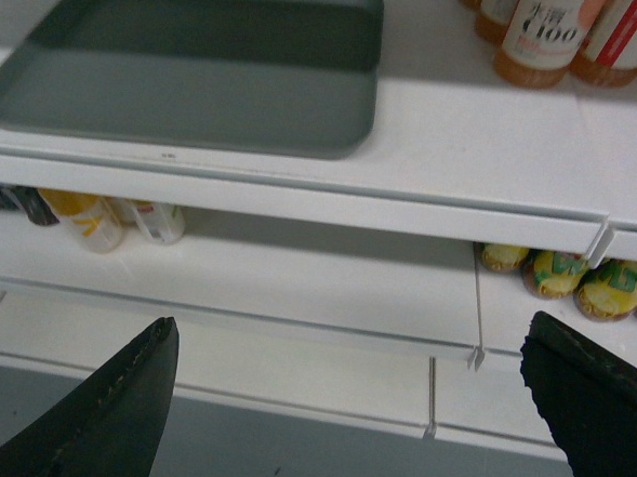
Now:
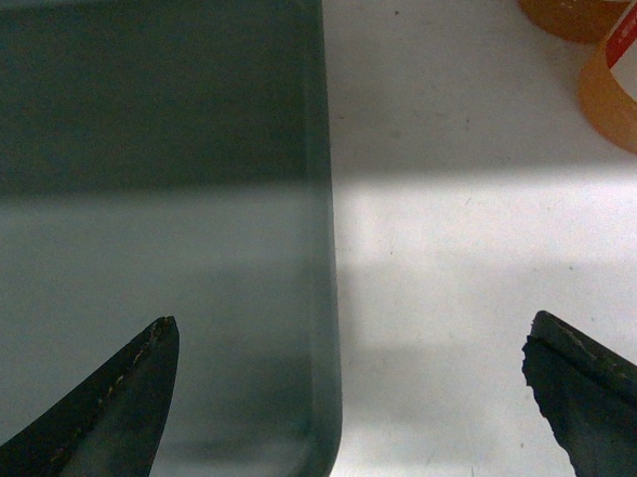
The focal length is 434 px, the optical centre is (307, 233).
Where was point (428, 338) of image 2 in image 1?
[411, 127]
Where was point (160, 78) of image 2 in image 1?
[303, 31]
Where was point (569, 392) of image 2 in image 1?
on the gripper
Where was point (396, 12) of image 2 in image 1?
[418, 24]
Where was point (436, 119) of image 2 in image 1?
[428, 63]
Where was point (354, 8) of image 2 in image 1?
[398, 20]
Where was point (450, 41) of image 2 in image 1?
[441, 38]
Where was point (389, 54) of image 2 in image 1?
[412, 38]
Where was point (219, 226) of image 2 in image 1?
[326, 82]
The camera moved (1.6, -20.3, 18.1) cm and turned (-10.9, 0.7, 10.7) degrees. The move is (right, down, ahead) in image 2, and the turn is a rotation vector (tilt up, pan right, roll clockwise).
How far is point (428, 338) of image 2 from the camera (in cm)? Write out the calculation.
In image 1: (411, 127)
Lens distortion: small
Without the rotation = (411, 127) rotated by (10.9, -0.7, -10.7) degrees = (382, 16)
Disparity in y = 16 - 338 = -322 px
Pixels from centre = 16 - 233 = -217 px
Depth = (focal length * move down - pixels from centre * move ahead) / disparity = (434 * (-20.3) - (-217) * 18.1) / (-322) = (-8810.2 - (-3927.7)) / (-322) = -4882.5 / (-322) = 15.2 cm
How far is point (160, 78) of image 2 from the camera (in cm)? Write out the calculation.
In image 1: (303, 31)
Lens distortion: small
Without the rotation = (303, 31) rotated by (10.9, -0.7, -10.7) degrees = (247, -75)
Disparity in y = -75 - 78 = -153 px
Pixels from centre = -75 - 233 = -308 px
Depth = (focal length * move down - pixels from centre * move ahead) / disparity = (434 * (-20.3) - (-308) * 18.1) / (-153) = (-8810.2 - (-5574.8)) / (-153) = -3235.4 / (-153) = 21.1 cm
